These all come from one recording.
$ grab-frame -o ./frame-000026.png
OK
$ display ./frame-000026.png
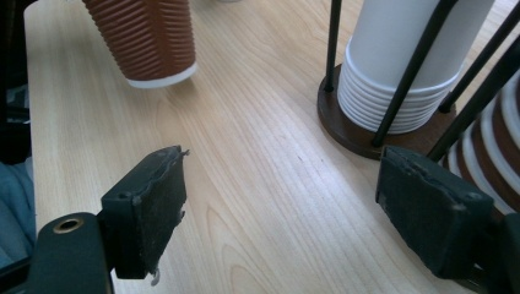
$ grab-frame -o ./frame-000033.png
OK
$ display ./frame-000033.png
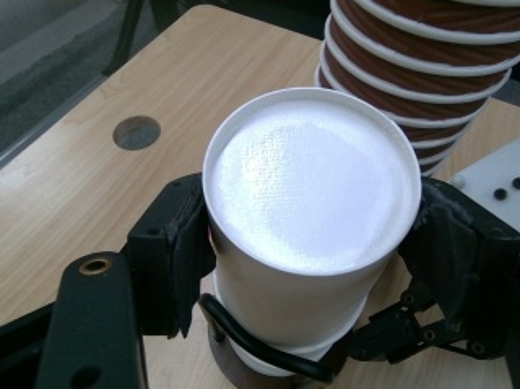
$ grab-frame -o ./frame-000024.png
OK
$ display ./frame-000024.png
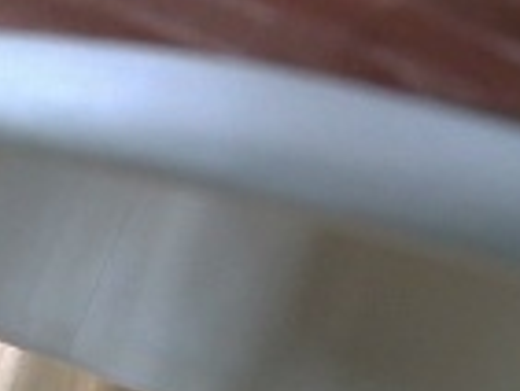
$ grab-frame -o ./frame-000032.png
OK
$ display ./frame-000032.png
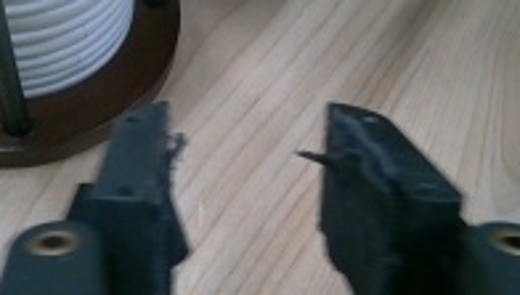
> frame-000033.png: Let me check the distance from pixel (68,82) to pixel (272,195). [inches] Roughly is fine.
approx 62 in
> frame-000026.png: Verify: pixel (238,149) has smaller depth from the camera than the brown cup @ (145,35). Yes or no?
no
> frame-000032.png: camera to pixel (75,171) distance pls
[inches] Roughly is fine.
Maybe 7 in.
